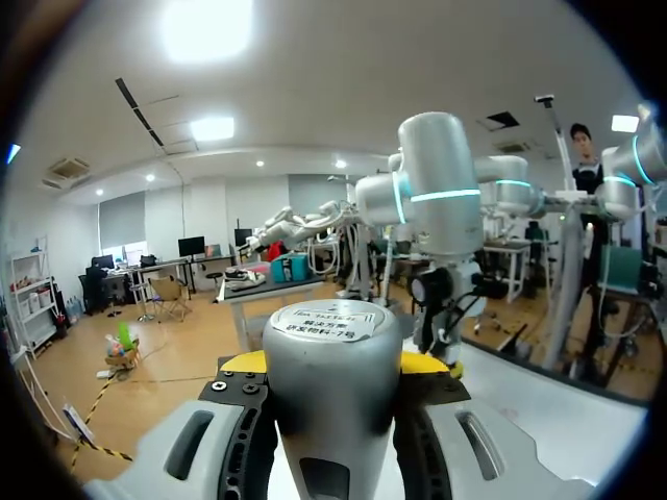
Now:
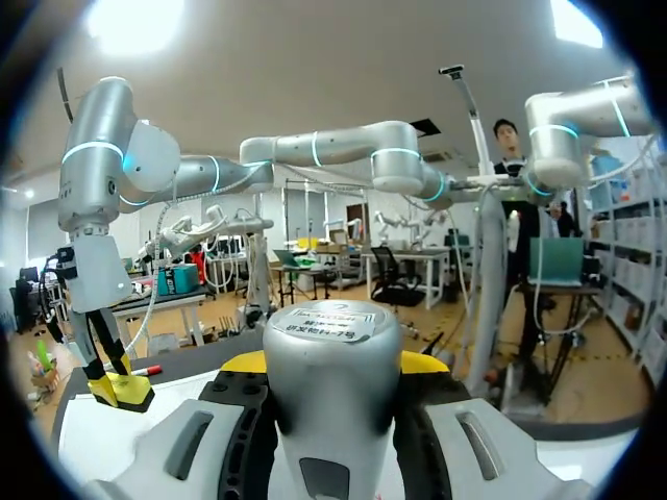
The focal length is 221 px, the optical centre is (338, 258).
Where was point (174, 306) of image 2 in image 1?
[292, 293]
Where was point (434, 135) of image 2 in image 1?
[513, 127]
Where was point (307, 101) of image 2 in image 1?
[394, 96]
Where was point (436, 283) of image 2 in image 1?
[517, 277]
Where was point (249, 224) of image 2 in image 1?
[355, 216]
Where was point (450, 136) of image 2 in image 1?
[529, 129]
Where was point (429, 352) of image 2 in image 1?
[514, 343]
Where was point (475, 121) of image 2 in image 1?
[560, 139]
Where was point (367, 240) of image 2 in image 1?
hidden
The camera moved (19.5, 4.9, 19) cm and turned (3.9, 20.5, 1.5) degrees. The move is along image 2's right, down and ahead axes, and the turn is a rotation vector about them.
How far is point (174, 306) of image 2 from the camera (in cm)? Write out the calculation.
Same point in image 1: (292, 293)
Lens distortion: too large to triangulate
Estimated depth ≈ 100.8 cm
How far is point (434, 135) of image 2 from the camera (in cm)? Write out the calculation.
Same point in image 1: (513, 127)
Lens distortion: too large to triangulate
Estimated depth ≈ 294.8 cm
